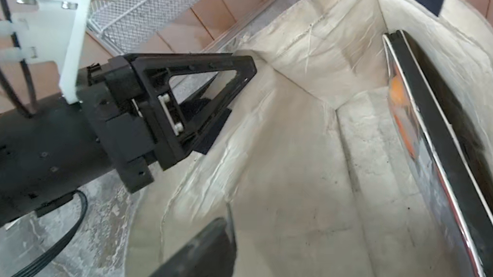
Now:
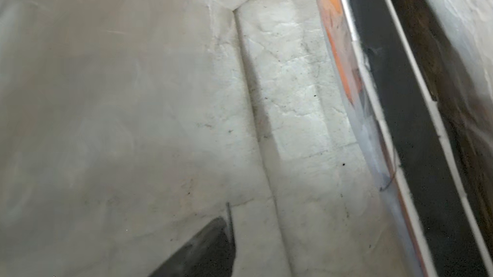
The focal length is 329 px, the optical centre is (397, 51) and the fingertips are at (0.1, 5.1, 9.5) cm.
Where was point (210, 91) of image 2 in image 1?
[323, 157]
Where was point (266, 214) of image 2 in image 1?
[359, 239]
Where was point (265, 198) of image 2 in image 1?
[358, 228]
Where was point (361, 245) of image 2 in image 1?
[424, 266]
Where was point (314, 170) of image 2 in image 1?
[389, 213]
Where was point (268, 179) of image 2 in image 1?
[359, 217]
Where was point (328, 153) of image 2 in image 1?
[398, 201]
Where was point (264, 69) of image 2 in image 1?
[354, 146]
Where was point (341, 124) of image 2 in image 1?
[406, 181]
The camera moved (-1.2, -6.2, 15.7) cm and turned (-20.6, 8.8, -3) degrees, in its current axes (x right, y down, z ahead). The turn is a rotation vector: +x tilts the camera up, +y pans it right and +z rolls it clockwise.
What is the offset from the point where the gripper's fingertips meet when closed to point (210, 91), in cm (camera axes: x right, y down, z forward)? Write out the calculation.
Match in image 1: (323, 157)
Lens distortion: small
Without the rotation = (323, 157) rotated by (20.6, -8.8, 3) degrees = (270, 32)
Parallax in x = 270 − 210 = 60 px
Pixels from centre = 270 − 397 = -127 px
Depth = (focal length × move right − pixels from centre × move ahead) ÷ parallax = (329 × (-1.2) − (-127) × 15.7) ÷ 60 = (-394.8 − (-1993.9)) ÷ 60 = 1599.1 ÷ 60 = 26.7 cm
Right of the camera ≈ -15.2 cm
Down from the camera ≈ 3.0 cm
From the fingertips = (right, down, depth) − fingertips = (-15.2, 3.0, 26.7) − (0.1, 5.1, 9.5) = (-15.3, -2.1, 17.2) cm
Is that point where the fingertips would close? no
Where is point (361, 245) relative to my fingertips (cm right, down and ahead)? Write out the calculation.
Match in image 1: (424, 266)
Lens distortion: small
Without the rotation = (424, 266) rotated by (20.6, -8.8, 3) degrees = (366, 124)
Parallax in y = 124 − 245 = -121 px
Pixels from centre = 124 − 51 = 73 px
Depth = (focal length × move down − pixels from centre × move ahead) ÷ parallax = (329 × (-6.2) − 73 × 15.7) ÷ (-121) = (-2039.8 − 1146.1) ÷ (-121) = -3185.9 ÷ (-121) = 26.3 cm
Right of the camera ≈ -2.9 cm
Down from the camera ≈ 14.5 cm
From the fingertips = (right, down, depth) − fingertips = (-2.9, 14.5, 26.3) − (0.1, 5.1, 9.5) = (-3.0, 9.4, 16.8) cm
Is that point where the fingertips would close? no
